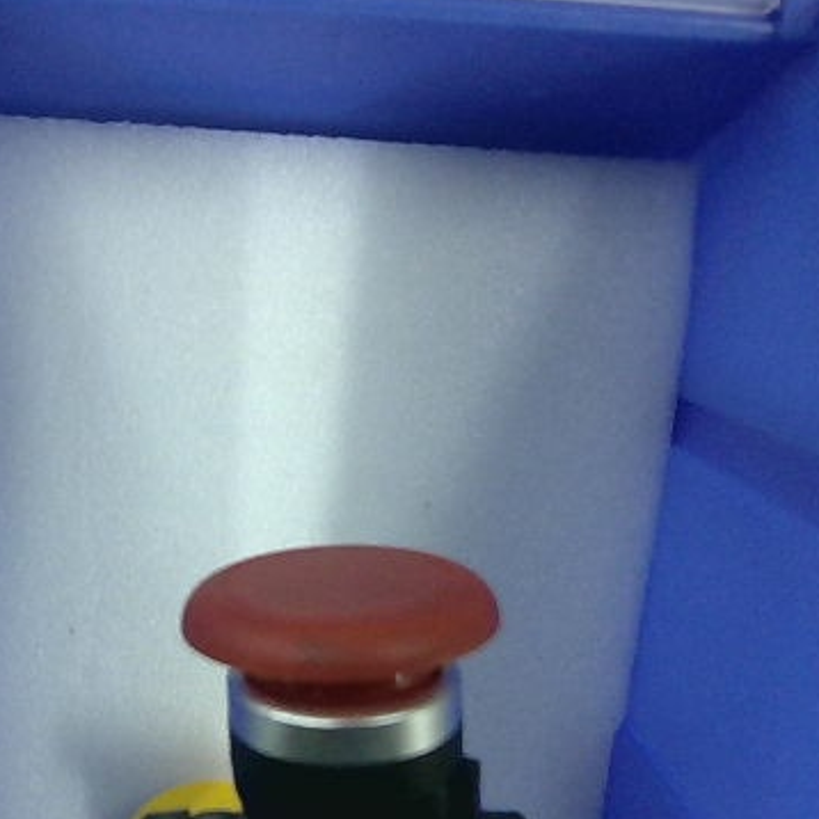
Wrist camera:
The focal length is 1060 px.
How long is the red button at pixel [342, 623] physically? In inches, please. About 1.6 inches.
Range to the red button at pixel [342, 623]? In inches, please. About 5.3 inches.
